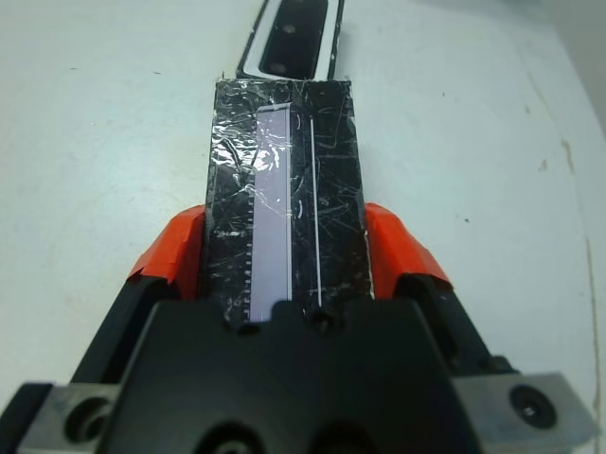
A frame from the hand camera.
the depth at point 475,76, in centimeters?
20.1 cm.
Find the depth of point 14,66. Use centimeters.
15.4 cm.
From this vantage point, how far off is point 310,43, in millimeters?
161 mm.
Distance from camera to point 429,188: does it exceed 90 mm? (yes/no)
Yes.
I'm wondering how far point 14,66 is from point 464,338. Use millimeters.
244 mm.
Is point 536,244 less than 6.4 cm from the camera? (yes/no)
No.
